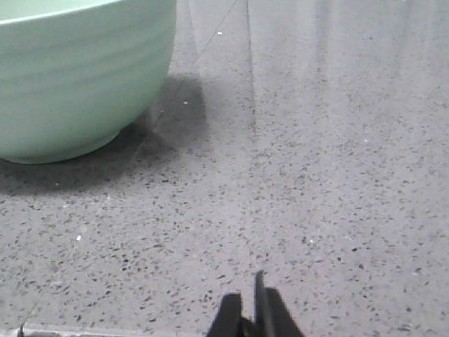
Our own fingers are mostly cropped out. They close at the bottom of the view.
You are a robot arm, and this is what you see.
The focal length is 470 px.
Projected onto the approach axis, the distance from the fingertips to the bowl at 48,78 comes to 5 inches.
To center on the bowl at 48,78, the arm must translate left.
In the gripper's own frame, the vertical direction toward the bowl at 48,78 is up.
